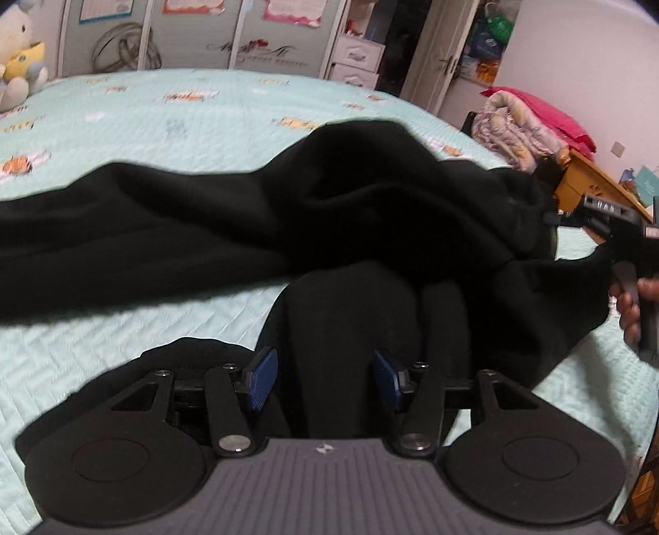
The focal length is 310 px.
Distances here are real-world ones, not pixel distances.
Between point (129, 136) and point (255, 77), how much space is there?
846mm

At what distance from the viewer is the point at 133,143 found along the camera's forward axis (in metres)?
0.413

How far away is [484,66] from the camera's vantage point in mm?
2004

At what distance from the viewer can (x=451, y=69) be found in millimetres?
2052

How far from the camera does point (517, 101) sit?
1259 mm

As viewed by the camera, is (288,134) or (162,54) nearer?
(288,134)

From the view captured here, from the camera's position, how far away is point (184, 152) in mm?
415

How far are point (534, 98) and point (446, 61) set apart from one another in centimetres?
117.5

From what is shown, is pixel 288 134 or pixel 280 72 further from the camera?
pixel 280 72

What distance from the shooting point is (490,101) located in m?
1.395

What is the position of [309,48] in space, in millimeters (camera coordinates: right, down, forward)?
(-107, -1721, 1812)

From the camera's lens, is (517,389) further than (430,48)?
No

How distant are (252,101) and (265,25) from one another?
1618mm

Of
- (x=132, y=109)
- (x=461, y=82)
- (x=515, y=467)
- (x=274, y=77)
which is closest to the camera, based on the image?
(x=515, y=467)

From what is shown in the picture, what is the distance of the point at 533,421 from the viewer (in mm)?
60

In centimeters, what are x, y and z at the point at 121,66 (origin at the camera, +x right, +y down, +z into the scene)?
(-145.6, -153.1, 143.5)

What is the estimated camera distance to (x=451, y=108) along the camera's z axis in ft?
7.775

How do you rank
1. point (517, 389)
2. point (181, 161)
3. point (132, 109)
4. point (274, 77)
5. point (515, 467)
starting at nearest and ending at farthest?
point (515, 467)
point (517, 389)
point (181, 161)
point (132, 109)
point (274, 77)

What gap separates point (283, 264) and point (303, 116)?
60.3cm

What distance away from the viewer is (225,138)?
0.489m

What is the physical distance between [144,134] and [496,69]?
2.819 meters

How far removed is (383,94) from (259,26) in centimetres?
115.4

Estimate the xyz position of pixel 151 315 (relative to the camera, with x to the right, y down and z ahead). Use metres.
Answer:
(-0.129, 0.027, 0.202)
